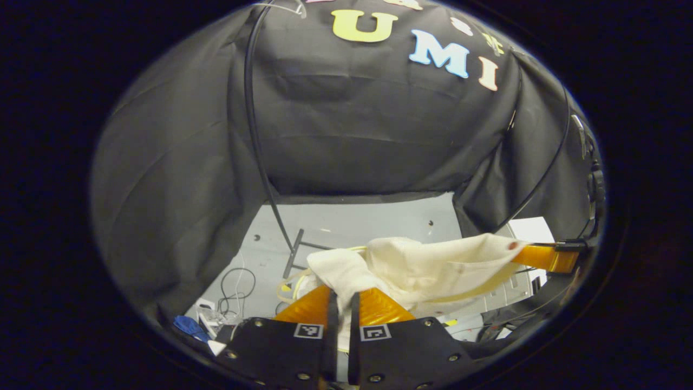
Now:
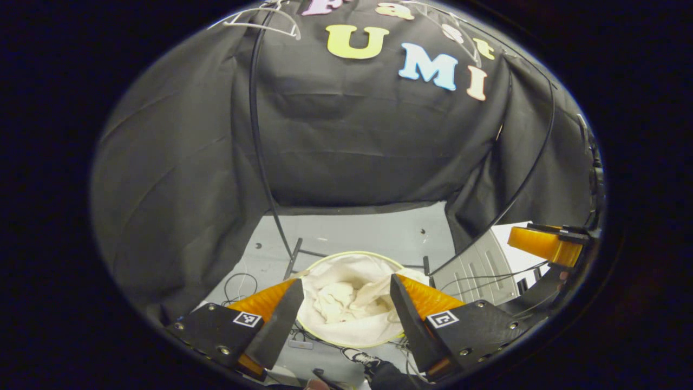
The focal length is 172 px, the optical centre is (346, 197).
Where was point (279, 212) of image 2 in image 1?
[278, 201]
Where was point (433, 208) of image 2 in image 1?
[441, 198]
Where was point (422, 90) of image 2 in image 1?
[433, 76]
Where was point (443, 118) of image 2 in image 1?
[455, 105]
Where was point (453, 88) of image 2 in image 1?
[466, 75]
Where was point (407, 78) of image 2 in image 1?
[418, 62]
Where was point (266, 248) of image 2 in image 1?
[264, 241]
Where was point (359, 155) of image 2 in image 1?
[366, 140]
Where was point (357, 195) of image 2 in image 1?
[362, 184]
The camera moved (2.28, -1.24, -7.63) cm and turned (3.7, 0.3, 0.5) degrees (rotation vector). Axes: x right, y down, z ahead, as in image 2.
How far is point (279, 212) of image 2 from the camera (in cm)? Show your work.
Match in image 1: (278, 201)
Lens distortion: small
Corrected for the turn = (278, 201) rotated by (-3.7, -0.3, -0.5) degrees = (277, 213)
Disparity in x = 277 - 279 = -2 px, too small to triangulate
Estimated depth ≈ 114.7 cm
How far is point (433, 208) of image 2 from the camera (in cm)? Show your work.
Match in image 1: (441, 198)
Lens distortion: too large to triangulate
Estimated depth ≈ 133.6 cm
